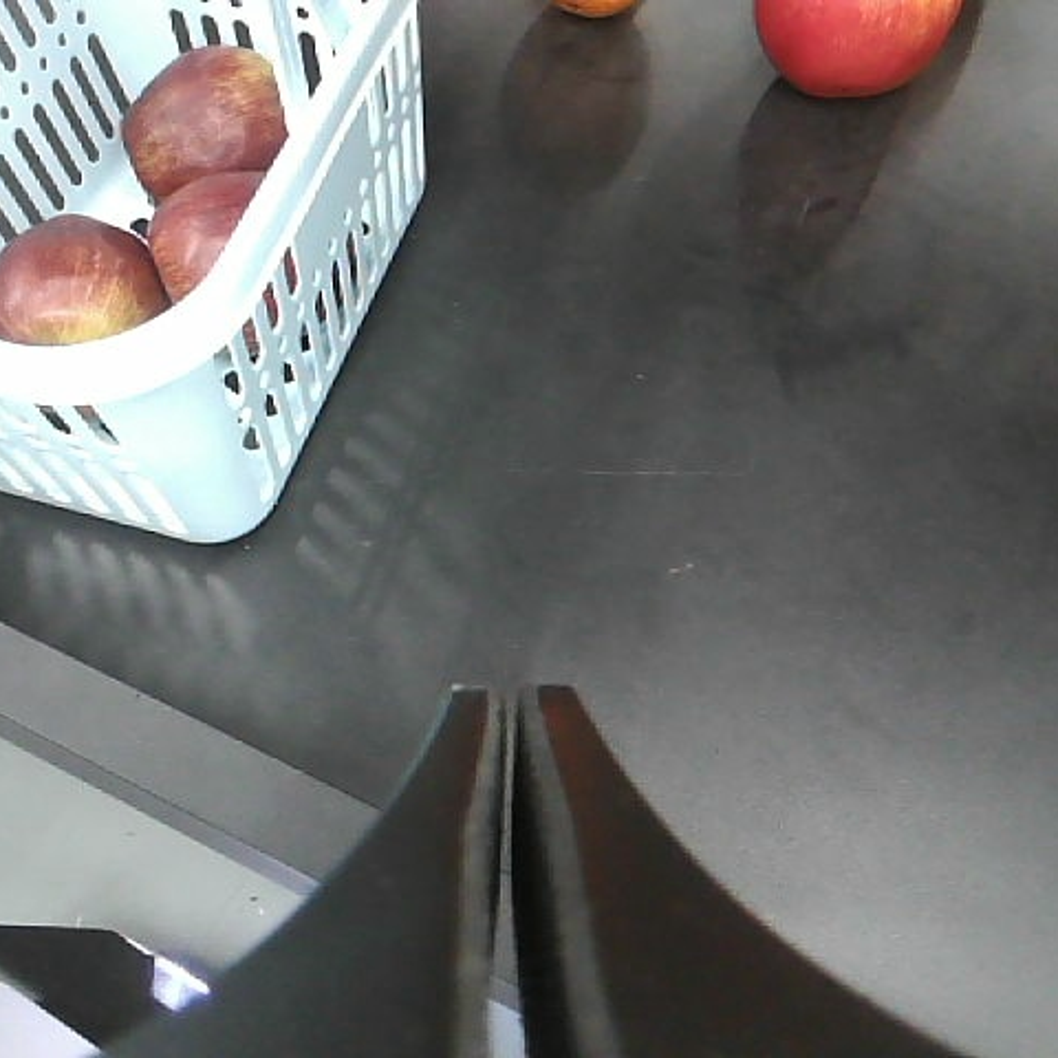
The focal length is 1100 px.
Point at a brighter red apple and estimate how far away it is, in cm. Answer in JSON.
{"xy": [832, 45], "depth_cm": 47.1}
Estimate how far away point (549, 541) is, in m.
0.40
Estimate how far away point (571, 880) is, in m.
0.08
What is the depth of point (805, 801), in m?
0.34
